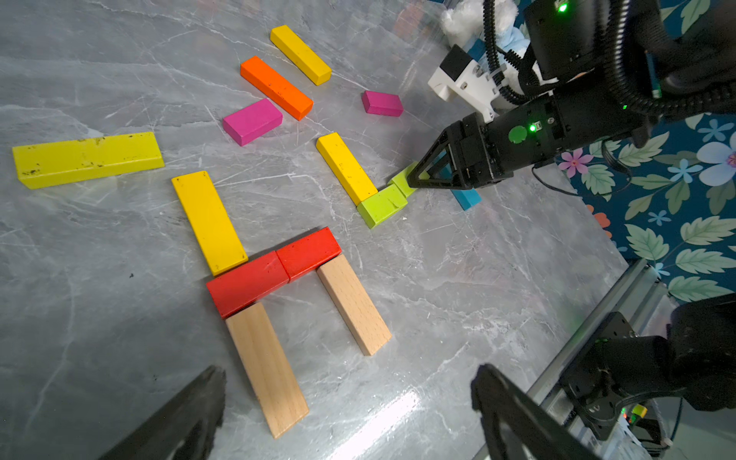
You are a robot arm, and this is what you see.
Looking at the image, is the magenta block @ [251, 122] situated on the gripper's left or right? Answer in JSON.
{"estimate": "left"}
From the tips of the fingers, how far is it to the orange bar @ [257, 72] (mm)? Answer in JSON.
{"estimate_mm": 339}
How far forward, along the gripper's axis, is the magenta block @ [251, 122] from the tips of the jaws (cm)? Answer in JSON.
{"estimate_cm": 23.9}
